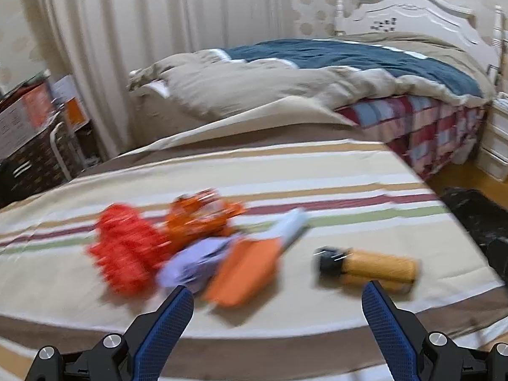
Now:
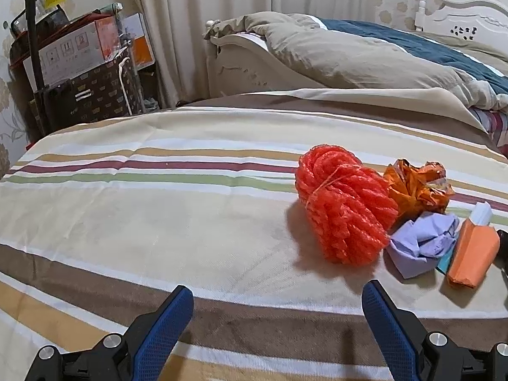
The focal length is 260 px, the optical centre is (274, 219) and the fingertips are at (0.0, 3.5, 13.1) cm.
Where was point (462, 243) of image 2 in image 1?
[228, 263]
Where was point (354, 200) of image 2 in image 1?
[114, 247]
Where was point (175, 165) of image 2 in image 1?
[58, 233]
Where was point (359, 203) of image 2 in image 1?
[117, 249]
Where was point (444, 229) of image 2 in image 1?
[209, 252]
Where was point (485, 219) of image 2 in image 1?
[291, 227]
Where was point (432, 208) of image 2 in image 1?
[201, 235]
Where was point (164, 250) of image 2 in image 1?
[43, 298]
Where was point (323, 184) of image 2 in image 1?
[102, 238]
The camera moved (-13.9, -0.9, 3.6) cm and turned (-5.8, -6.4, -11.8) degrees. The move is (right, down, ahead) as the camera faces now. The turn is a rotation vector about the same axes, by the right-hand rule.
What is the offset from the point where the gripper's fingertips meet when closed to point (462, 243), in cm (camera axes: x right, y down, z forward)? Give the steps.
In image 1: (228, 263)
Lens distortion: too large to triangulate
Depth by eye ≈ 13.7 cm
Right of the camera ≈ 12.3 cm
Down from the camera ≈ 1.5 cm
From the fingertips = (right, down, depth) − fingertips = (12.3, 1.5, 13.7) − (0.0, 3.5, 13.1) = (12.3, -2.0, 0.6) cm
Between the fingers? no
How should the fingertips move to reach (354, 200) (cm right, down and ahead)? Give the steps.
In image 1: (114, 247)
Lens distortion: too large to triangulate
Depth by eye ≈ 13.8 cm
Right of the camera ≈ 4.4 cm
Down from the camera ≈ -1.1 cm
From the fingertips = (right, down, depth) − fingertips = (4.4, -1.1, 13.8) − (0.0, 3.5, 13.1) = (4.4, -4.6, 0.7) cm
Between the fingers? no
